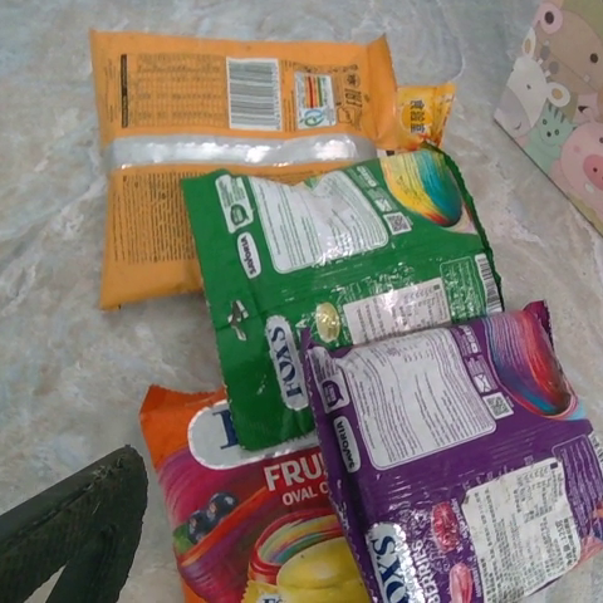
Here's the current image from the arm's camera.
Query: Should the TCP slide left or right to align with the purple packet at <460, 452>?
Result: Right.
Query: which way to nudge the arm for the green packet at <334, 289>, left or right
Result: Left.
Query: Along the tool's pointing axis, how far past the tip is the green packet at <334, 289>? [centimetres]
Result: 14.2 cm.
Query: gap between jaw tips and the orange packet at <221, 138>? [centimetres]
Result: 22.9 cm.
